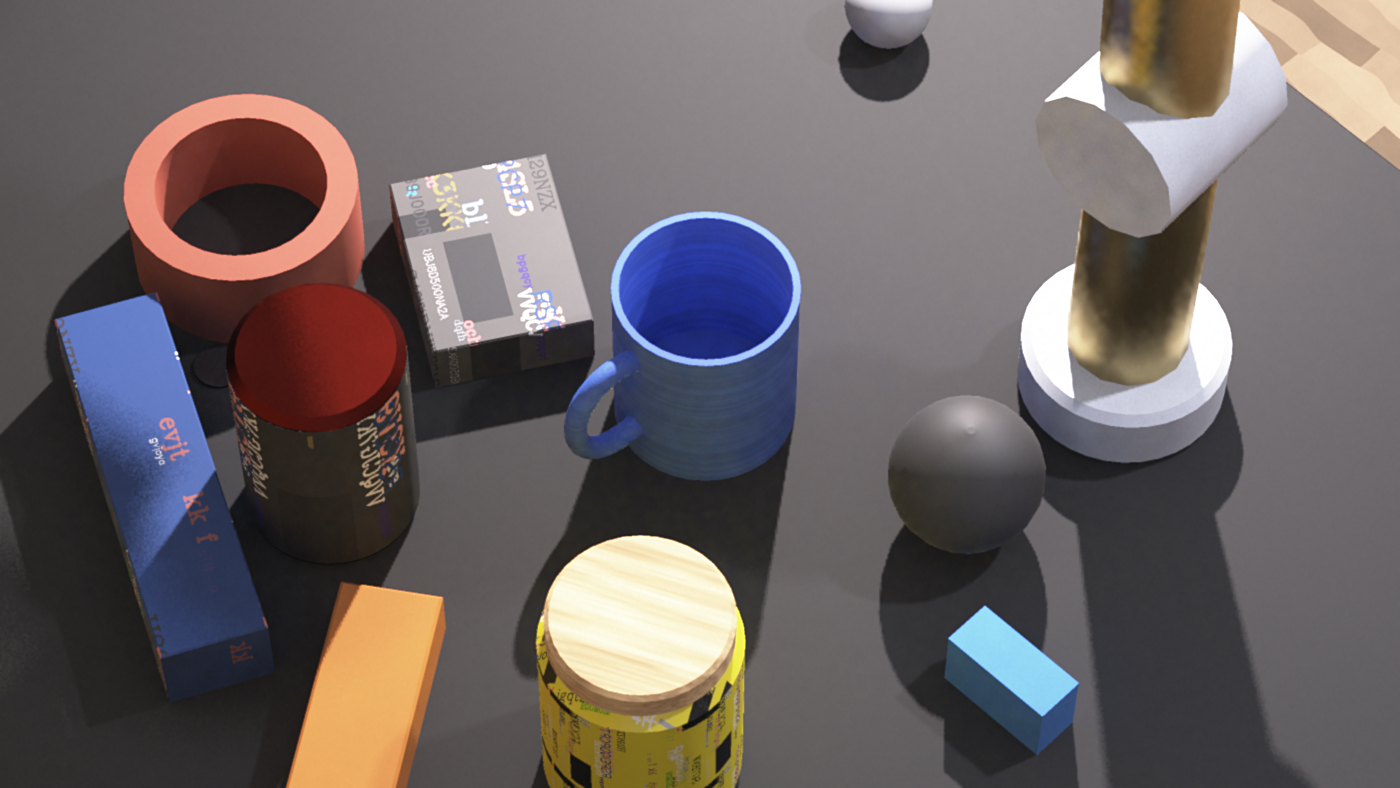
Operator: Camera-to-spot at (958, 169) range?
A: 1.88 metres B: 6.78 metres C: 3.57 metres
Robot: A: 1.88 metres
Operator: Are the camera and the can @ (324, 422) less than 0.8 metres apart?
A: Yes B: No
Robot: B: No
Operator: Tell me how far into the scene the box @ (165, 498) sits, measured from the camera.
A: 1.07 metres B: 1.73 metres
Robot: B: 1.73 metres
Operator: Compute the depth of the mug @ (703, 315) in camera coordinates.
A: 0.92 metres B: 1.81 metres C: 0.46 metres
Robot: B: 1.81 metres
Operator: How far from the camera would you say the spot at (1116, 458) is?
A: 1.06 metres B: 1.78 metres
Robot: B: 1.78 metres
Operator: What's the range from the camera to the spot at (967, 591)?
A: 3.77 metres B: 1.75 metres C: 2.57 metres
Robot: B: 1.75 metres
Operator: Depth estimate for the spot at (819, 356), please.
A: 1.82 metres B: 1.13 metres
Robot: A: 1.82 metres
